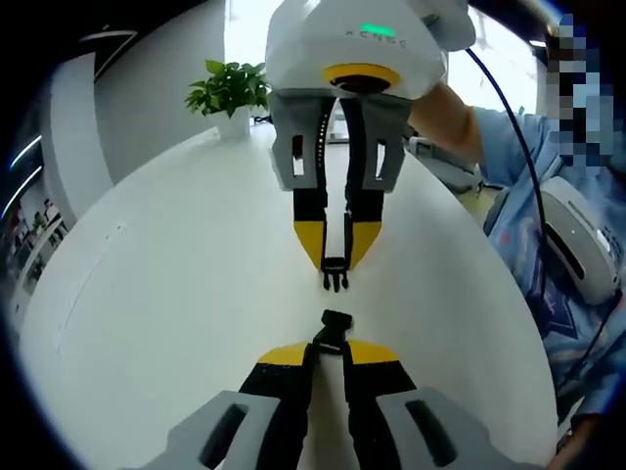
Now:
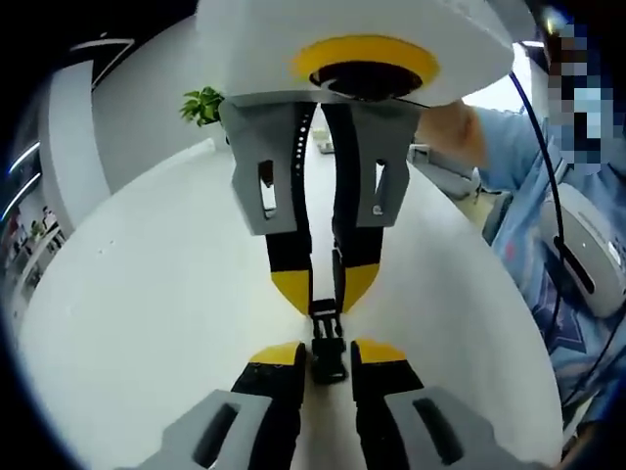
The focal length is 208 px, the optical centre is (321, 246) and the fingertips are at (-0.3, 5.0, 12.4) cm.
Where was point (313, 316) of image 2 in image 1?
[324, 270]
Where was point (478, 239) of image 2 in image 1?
[474, 222]
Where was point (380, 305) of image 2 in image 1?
[383, 268]
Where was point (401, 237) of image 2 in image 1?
[403, 214]
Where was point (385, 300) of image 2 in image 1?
[387, 264]
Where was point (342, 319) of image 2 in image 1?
[349, 275]
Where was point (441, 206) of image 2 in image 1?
[439, 192]
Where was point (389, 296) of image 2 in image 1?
[391, 261]
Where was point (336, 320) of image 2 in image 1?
[344, 275]
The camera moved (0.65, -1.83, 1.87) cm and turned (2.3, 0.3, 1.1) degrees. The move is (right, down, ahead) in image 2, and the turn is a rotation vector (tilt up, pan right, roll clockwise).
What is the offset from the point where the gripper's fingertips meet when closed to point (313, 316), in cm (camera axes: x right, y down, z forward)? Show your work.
In image 1: (324, 270)
Lens distortion: too large to triangulate
Depth by eye ≈ 13.3 cm
Right of the camera ≈ -0.6 cm
Down from the camera ≈ 4.7 cm
Offset = (right, down, depth) - fingertips = (-0.6, 4.7, 13.3) - (-0.3, 5.0, 12.4) = (-0.3, -0.3, 0.9) cm
Between the fingers? maybe
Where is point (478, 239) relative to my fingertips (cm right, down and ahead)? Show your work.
In image 1: (474, 222)
Lens distortion: too large to triangulate
Depth by eye ≈ 19.4 cm
Right of the camera ≈ 18.6 cm
Down from the camera ≈ -0.8 cm
Offset = (right, down, depth) - fingertips = (18.6, -0.8, 19.4) - (-0.3, 5.0, 12.4) = (18.9, -5.8, 7.0) cm
Between the fingers? no
